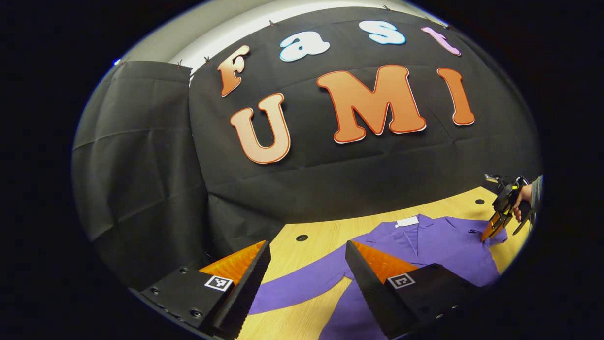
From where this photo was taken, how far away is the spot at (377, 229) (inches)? 22 inches
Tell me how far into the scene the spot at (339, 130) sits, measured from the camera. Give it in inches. 22 inches
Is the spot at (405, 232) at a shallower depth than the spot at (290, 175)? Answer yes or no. yes
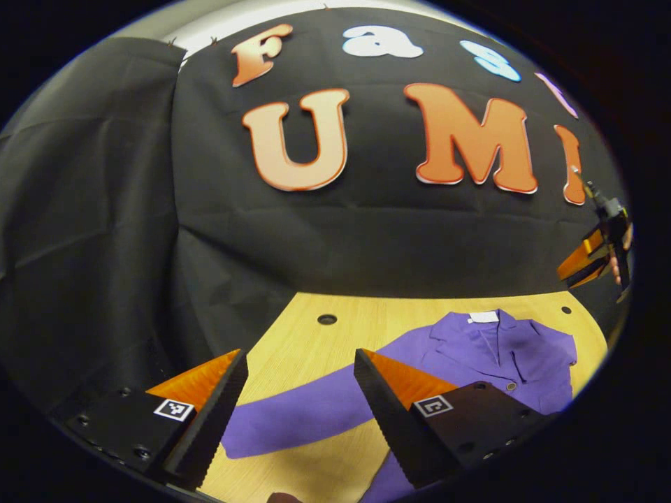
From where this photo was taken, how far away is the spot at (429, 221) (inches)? 22 inches
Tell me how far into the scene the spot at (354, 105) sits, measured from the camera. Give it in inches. 18 inches
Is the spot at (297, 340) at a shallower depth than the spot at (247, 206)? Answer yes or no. yes
